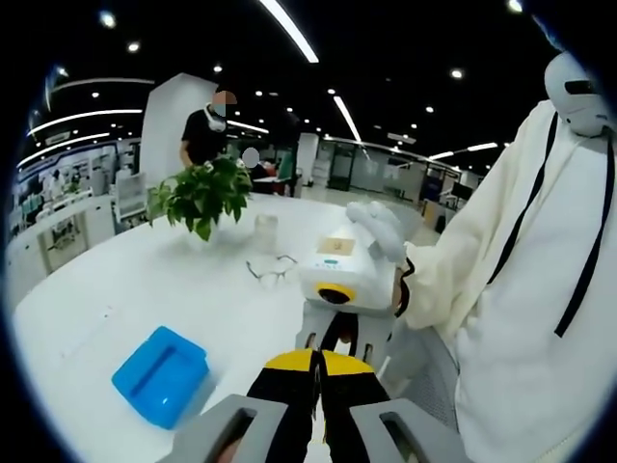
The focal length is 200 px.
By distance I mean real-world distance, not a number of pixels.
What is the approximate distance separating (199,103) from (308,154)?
3812 millimetres

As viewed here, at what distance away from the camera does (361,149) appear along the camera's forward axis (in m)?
5.346

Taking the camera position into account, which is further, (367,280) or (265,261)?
(265,261)

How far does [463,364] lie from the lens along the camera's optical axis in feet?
0.596

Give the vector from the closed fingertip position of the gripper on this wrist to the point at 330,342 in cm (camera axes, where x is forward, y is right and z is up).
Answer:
(5.5, 0.5, -2.4)

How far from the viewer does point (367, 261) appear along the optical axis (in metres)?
0.127

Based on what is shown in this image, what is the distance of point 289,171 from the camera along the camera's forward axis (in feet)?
5.838

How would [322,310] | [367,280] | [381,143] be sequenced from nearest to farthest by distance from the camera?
[367,280], [322,310], [381,143]

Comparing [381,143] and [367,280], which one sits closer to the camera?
[367,280]

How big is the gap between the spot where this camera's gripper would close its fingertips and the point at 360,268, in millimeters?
53

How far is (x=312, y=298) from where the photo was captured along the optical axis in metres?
0.160

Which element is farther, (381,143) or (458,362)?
(381,143)

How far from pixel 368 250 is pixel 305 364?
0.080m

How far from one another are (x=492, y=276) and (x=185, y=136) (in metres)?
1.772

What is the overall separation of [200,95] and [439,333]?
3.667 metres

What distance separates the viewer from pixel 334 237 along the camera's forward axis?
14.5 centimetres

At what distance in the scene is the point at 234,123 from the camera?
4516 mm

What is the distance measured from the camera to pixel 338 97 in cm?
336.3

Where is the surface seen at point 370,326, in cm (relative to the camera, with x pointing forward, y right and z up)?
(15.9, 4.2, -6.3)

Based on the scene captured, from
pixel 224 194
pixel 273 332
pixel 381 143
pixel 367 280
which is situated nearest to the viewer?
pixel 367 280

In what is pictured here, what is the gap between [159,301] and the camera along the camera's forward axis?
0.389m

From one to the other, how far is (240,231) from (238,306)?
0.510 metres

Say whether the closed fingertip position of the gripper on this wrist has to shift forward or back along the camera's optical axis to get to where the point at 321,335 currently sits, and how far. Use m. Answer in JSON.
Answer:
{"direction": "forward", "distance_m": 0.055}

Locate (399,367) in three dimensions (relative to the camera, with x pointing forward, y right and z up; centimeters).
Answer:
(29.8, 13.9, -20.6)

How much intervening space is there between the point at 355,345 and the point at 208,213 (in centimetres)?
59.8

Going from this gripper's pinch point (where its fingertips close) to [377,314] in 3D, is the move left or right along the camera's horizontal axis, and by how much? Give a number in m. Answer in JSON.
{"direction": "right", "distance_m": 0.043}

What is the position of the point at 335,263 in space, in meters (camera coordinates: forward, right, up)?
(0.129, 0.009, -0.008)
